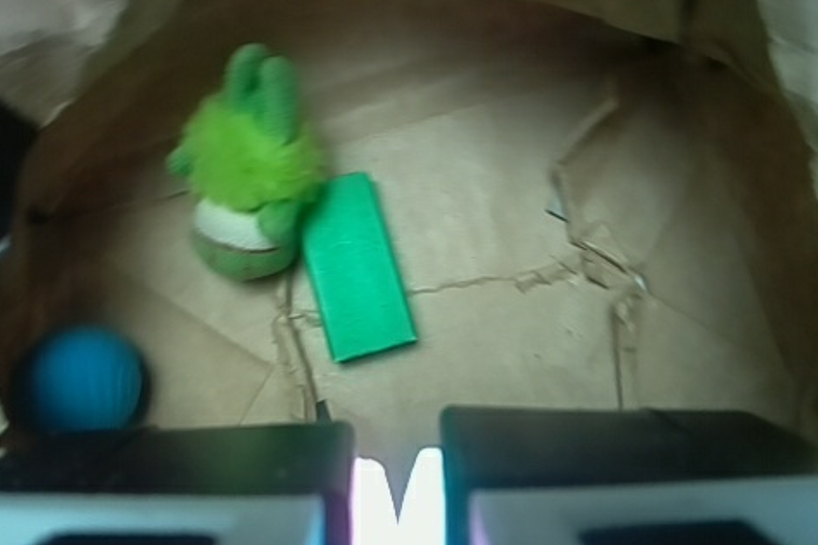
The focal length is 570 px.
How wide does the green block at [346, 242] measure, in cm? Just about 2.9 centimeters.
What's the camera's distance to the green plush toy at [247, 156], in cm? Somewhere near 16.6 centimeters.
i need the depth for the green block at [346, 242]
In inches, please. That's 7.6 inches.
